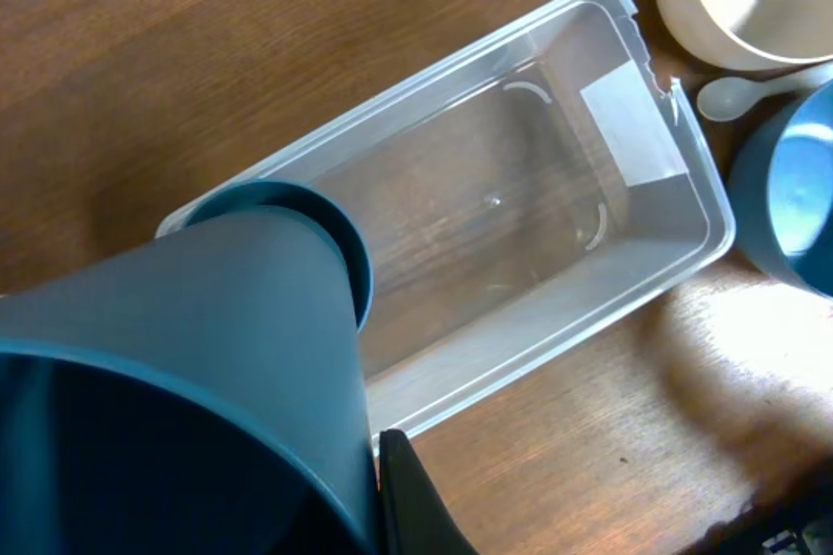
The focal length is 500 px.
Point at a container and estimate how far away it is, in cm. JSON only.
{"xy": [517, 171], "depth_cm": 39.6}
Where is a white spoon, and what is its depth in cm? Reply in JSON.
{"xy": [730, 94], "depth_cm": 39.7}
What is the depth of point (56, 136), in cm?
37.2
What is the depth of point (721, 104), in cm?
39.8
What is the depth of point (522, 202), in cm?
39.8
